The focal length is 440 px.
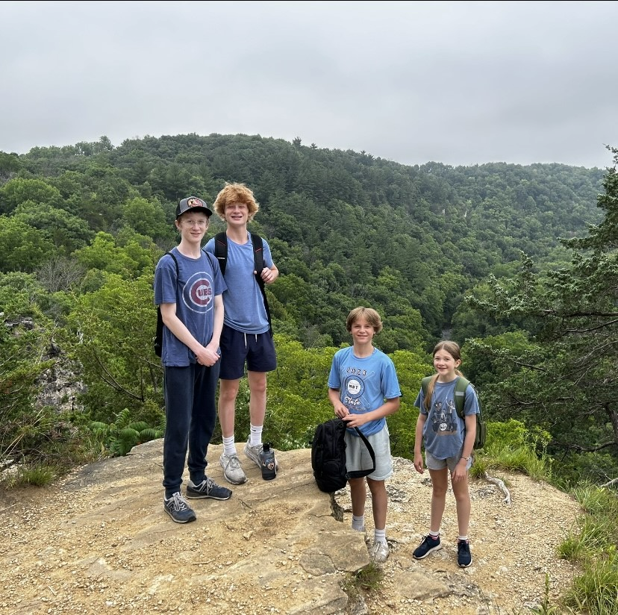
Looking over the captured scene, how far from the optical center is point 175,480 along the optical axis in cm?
316

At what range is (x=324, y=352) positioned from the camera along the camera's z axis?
21859mm

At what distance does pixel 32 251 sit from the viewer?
1268 inches

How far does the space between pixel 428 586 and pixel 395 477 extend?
201 centimetres

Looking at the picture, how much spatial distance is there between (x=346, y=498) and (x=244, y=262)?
2.50 meters

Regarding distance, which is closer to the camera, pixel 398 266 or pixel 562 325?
pixel 562 325

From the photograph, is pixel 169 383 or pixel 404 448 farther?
pixel 404 448

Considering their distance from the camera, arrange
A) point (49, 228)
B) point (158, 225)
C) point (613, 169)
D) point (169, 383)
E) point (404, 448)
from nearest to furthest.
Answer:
point (169, 383)
point (613, 169)
point (404, 448)
point (49, 228)
point (158, 225)

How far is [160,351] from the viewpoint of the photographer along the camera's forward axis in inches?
120

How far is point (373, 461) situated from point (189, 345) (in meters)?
1.46

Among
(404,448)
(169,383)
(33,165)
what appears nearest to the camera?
(169,383)

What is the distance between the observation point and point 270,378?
19859 mm

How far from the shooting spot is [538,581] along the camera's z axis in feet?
10.6

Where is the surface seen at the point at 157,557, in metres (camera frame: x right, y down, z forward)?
(-0.95, 1.57, 2.79)

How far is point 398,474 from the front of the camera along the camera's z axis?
510cm

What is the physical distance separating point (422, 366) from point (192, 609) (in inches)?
807

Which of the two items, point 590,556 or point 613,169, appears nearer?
point 590,556

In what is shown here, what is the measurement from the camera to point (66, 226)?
1561 inches

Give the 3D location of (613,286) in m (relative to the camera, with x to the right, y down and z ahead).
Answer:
(6.26, -0.42, 9.11)

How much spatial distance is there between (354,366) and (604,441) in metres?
16.9

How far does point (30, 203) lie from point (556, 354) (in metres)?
45.4

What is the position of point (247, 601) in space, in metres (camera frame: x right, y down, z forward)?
(-0.34, 1.65, 2.47)

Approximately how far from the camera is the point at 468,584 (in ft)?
10.2
